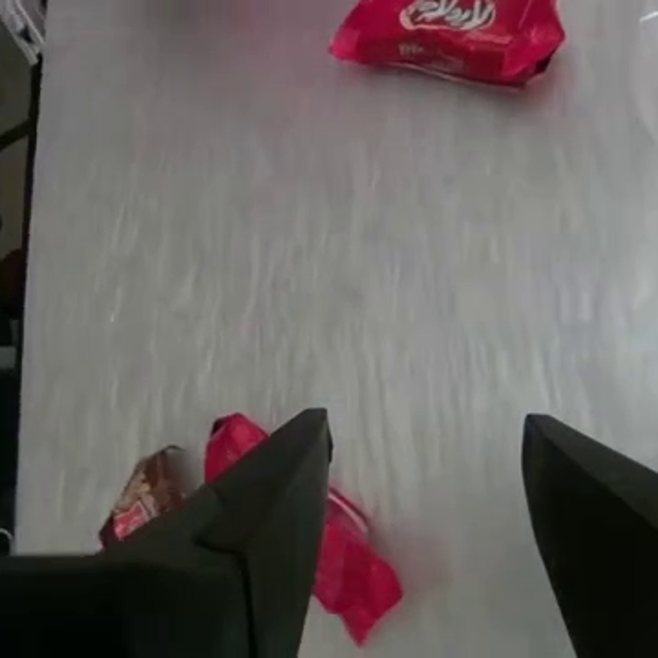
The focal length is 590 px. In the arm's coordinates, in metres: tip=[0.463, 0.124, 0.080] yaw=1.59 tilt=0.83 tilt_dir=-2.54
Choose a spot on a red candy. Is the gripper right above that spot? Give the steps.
Red candy: at (472, 39)
Going straight down, the gripper lands at: (544, 462)
Offset right in the picture ≈ -0.007 m
Offset up in the picture ≈ 0.140 m
Picture right, in the arm's axes = (cos(yaw), sin(yaw)) = (cos(1.59), sin(1.59)) = (-0.019, 1.000)
Picture up, in the arm's axes = (-sin(yaw), cos(yaw)) = (-1.000, -0.019)
Move = offset right * picture right + offset up * picture up = -0.007 * (-0.019, 1.000) + 0.140 * (-1.000, -0.019) = (-0.140, -0.010) m
Goal = tip + move = (0.463, 0.124) + (-0.140, -0.010) = (0.323, 0.114) m
Length of the move = sqrt((-0.140)^2 + (-0.010)^2) = 0.140 m
Lined up (within 0.02 m)? 0.140 >= 0.02, so no
